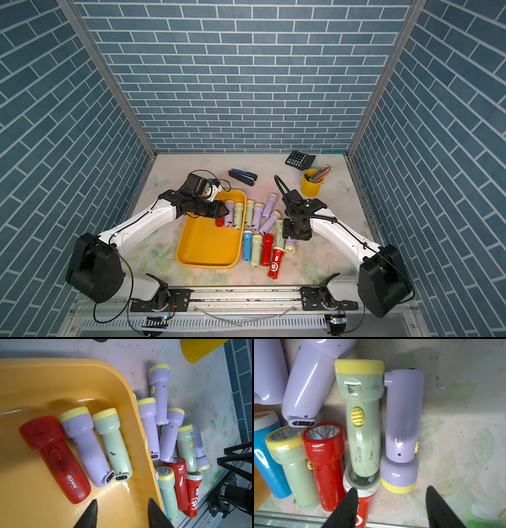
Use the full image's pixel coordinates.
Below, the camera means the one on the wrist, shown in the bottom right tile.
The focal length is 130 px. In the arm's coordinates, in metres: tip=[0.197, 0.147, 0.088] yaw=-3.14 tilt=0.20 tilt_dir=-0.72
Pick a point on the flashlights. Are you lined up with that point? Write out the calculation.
Flashlights: at (362, 424)
Spot straight below the gripper: (395, 458)
Offset right in the image ≈ -0.034 m
Offset up in the image ≈ 0.034 m
Image right, in the arm's axes = (cos(yaw), sin(yaw)) = (cos(-3.14), sin(-3.14)) = (-1.000, -0.002)
Image up, in the arm's axes = (-sin(yaw), cos(yaw)) = (0.002, -1.000)
Move = offset right × image right + offset up × image up = -0.034 × (-1.000, -0.002) + 0.034 × (0.002, -1.000) = (0.034, -0.034) m
New position = tip + move = (0.197, 0.147) + (0.034, -0.034) = (0.231, 0.113) m
Length of the move = √(0.034² + (-0.034)²) = 0.048 m
Lined up (within 0.02 m)? 0.048 ≥ 0.02, so no
